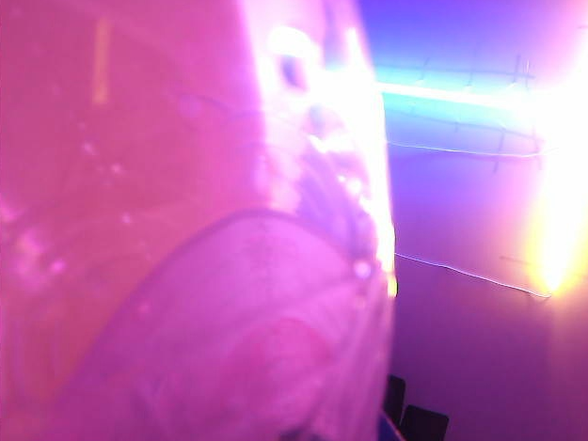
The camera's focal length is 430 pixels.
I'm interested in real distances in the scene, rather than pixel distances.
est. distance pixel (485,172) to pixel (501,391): 0.8 metres.
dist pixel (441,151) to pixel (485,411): 1.0 metres.
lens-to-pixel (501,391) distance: 1.6 metres.
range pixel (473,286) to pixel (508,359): 0.3 metres.
